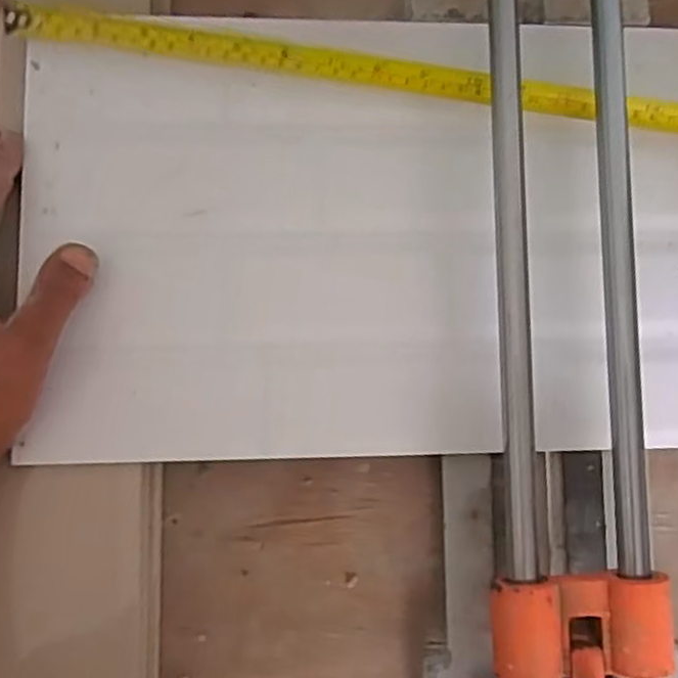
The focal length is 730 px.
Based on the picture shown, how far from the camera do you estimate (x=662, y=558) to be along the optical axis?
1.380 feet

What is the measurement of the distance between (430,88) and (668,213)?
156 mm

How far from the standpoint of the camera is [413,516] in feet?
1.404

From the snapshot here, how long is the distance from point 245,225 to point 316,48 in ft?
0.342

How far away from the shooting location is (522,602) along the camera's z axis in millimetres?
331

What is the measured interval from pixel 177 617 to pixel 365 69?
325 millimetres

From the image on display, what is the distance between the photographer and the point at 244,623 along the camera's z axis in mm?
427

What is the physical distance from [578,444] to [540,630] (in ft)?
0.358

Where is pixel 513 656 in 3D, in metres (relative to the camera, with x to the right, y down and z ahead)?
(0.081, 0.146, 0.331)

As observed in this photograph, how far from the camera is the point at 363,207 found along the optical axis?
41.1cm

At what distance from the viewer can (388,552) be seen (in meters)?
0.428

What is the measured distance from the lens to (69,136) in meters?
0.419

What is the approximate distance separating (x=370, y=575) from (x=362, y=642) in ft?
0.125

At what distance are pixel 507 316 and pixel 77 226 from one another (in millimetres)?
235

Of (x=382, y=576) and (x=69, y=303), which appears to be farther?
(x=382, y=576)

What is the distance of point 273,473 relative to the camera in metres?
0.433

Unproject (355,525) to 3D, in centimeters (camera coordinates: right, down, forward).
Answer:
(1.1, 10.9, 42.9)

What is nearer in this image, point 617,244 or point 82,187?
point 617,244

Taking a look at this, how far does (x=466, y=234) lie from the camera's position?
404 millimetres

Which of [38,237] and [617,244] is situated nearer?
[617,244]

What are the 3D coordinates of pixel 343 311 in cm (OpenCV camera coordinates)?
(0.4, -1.6, 41.3)
